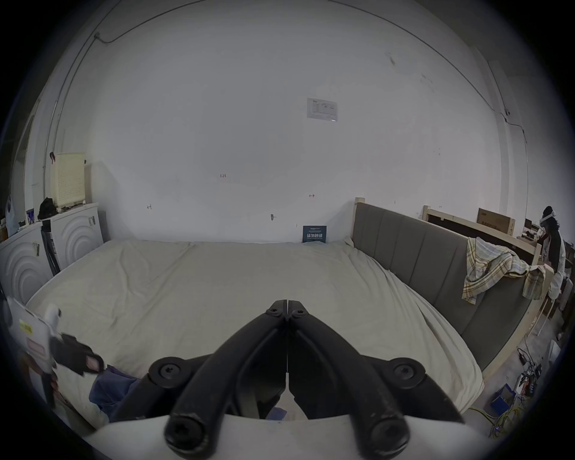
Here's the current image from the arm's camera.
How far does the point at (372, 169) lie from the point of view of this shot? -> 1.154 m
If I'm looking through this camera, how far away is the point at (407, 244)? -> 0.606 m
Can you tell how far the point at (415, 221) is from the camera? -> 0.578 m
Camera distance of the point at (287, 236)? -> 1.221 m
Estimate depth: the point at (240, 187). -> 1.094 m
